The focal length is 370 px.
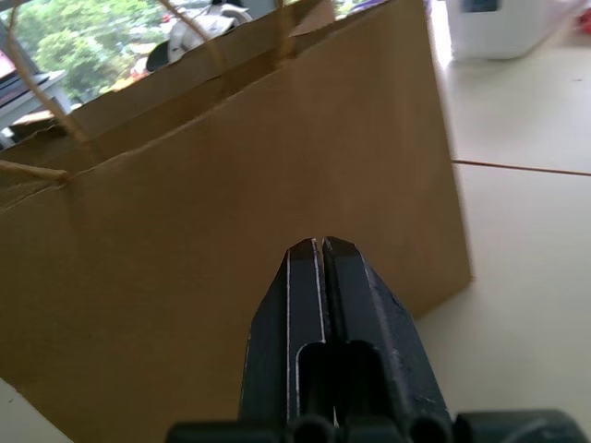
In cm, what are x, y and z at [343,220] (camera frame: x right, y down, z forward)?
(1.9, -0.1, 13.3)

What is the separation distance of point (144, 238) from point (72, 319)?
38 mm

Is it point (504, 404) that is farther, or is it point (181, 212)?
point (504, 404)

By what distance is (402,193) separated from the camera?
0.469 ft

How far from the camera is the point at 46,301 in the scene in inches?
4.50

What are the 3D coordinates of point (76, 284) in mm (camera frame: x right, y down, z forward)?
(-68, 20, 114)

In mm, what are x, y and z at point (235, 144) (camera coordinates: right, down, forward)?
(-16, -23, 109)

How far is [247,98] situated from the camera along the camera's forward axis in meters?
0.106

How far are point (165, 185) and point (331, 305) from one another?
2.53 inches

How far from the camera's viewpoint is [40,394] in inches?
4.90

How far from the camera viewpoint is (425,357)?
2.46 inches

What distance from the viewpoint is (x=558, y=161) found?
245mm

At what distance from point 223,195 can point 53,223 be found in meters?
0.051

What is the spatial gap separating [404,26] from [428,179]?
5.8 cm

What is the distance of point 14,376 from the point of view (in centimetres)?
12.1

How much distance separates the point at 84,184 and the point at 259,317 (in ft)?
0.227

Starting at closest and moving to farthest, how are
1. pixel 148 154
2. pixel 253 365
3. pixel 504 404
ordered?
pixel 253 365 < pixel 148 154 < pixel 504 404

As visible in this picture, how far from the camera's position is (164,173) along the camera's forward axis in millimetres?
106

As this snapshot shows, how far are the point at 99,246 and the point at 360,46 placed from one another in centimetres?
10.3

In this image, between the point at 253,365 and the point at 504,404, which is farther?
the point at 504,404

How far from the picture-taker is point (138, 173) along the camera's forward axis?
0.105 m

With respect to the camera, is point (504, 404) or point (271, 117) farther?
point (504, 404)

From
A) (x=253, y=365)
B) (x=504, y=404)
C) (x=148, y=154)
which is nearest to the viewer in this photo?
(x=253, y=365)
